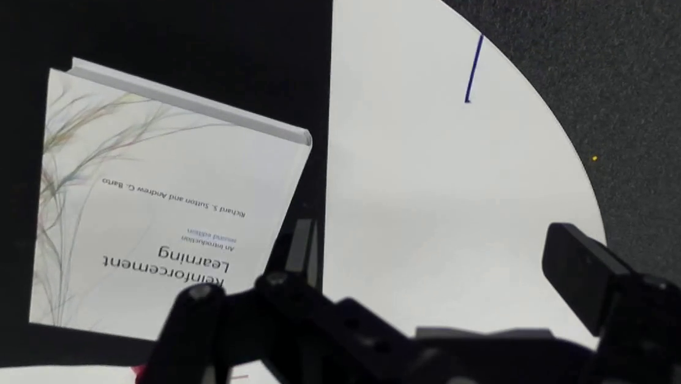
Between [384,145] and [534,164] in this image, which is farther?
[534,164]

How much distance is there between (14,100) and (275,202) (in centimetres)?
21.1

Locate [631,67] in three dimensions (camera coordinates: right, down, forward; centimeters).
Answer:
(81.4, -34.7, 115.3)

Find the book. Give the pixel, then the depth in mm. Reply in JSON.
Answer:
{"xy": [151, 159], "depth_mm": 318}

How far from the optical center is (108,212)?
0.335 meters

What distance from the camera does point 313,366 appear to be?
9.5 centimetres

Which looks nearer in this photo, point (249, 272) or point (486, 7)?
point (249, 272)

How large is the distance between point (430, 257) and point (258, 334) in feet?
1.189

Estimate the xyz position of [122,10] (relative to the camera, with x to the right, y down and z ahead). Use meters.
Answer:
(-0.155, -0.129, 0.299)

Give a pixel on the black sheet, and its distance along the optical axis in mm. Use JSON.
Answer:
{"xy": [163, 12], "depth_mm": 302}

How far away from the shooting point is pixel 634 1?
106.2cm

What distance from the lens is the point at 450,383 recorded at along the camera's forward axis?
73 millimetres

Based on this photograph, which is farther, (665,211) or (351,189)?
(665,211)

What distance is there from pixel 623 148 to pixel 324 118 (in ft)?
4.221

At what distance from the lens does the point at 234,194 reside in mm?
341

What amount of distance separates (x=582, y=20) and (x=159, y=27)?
3.701 feet

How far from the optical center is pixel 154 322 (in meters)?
0.396

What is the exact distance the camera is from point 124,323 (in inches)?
15.47

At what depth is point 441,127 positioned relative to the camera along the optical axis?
0.376m
